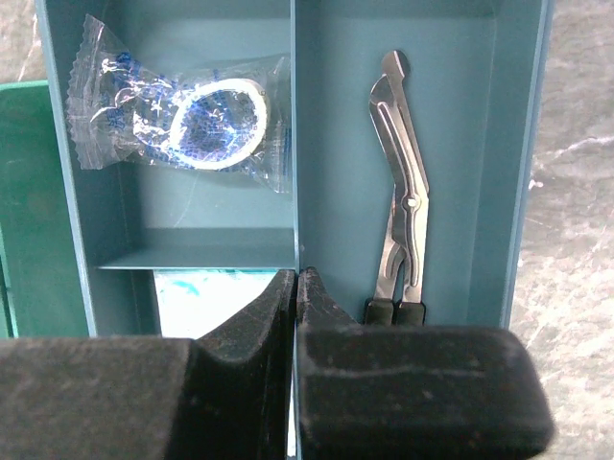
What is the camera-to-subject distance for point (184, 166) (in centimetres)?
13.4

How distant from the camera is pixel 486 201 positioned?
14.7cm

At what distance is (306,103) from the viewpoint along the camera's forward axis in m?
0.140

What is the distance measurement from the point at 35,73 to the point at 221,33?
310 mm

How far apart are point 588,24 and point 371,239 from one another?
11.23 inches

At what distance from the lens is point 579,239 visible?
0.312m

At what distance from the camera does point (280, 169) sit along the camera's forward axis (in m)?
0.141

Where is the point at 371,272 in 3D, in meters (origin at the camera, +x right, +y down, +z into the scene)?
(0.025, 0.019, 0.162)

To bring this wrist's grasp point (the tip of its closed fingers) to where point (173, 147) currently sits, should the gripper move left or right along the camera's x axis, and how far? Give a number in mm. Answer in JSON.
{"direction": "left", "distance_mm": 46}

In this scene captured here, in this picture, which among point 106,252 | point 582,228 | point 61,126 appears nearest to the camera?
point 61,126

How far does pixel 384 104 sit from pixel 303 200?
0.047 m

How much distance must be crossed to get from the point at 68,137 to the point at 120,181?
0.030 m

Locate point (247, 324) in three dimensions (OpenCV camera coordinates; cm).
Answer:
(-1.5, 2.2, 8.7)

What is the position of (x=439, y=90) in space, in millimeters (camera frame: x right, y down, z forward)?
(47, -51, 141)

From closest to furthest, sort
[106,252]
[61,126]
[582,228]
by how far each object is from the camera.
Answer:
[61,126] → [106,252] → [582,228]

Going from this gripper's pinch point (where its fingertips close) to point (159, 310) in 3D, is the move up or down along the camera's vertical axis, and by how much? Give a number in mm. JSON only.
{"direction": "down", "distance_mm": 19}

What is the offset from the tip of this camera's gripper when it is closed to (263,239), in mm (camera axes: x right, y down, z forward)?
(-18, -12, 8)

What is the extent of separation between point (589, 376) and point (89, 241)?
39.4 cm

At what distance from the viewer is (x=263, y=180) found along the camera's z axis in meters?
0.143

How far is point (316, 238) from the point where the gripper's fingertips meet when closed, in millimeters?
14

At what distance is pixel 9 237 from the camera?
236 mm

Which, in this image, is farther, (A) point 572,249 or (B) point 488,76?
(A) point 572,249

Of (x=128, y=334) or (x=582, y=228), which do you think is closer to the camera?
(x=128, y=334)

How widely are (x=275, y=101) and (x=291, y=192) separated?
0.111 ft

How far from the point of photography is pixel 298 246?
14.2 cm

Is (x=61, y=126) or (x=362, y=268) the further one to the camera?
(x=362, y=268)

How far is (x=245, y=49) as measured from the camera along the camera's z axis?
0.138 meters
